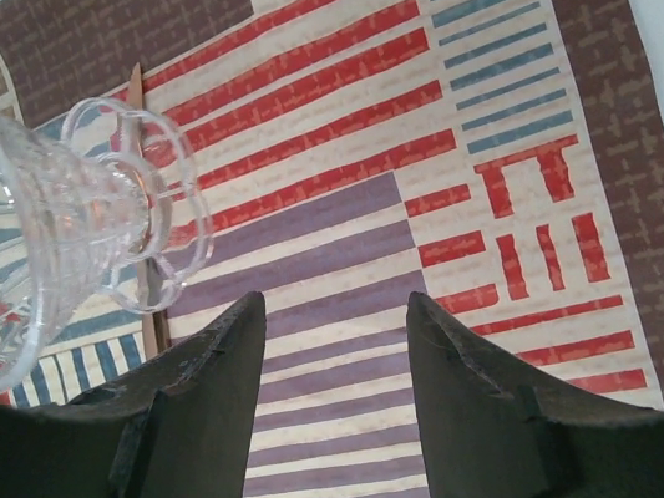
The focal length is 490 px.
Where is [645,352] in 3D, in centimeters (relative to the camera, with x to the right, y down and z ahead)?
(14.1, 4.7, 21.5)

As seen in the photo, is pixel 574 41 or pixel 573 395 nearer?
pixel 573 395

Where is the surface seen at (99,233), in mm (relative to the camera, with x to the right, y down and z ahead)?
(-84, -6, 175)

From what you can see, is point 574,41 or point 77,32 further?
point 77,32

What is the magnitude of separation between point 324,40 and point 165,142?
113 mm

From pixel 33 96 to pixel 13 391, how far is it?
0.21 meters

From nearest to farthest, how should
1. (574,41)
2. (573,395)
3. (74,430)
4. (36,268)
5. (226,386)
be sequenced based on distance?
1. (74,430)
2. (573,395)
3. (226,386)
4. (36,268)
5. (574,41)

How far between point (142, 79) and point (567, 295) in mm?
265

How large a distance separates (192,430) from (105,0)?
0.31m

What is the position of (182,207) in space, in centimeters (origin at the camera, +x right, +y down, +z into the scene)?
(-8.9, -2.5, 29.2)

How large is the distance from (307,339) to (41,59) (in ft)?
0.83

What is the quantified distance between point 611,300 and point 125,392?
0.701 ft

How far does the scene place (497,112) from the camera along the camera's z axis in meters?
0.23

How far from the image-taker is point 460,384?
8.6 cm

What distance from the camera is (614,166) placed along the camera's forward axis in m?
0.21

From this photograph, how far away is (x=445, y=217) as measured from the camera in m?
0.24

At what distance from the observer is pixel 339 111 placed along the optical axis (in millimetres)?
253

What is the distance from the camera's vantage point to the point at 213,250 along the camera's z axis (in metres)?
0.29

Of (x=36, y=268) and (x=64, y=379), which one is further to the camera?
(x=64, y=379)

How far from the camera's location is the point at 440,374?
100mm

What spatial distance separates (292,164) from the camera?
0.27 metres

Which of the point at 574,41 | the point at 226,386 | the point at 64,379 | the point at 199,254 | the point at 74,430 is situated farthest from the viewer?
the point at 64,379

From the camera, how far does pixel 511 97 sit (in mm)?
224
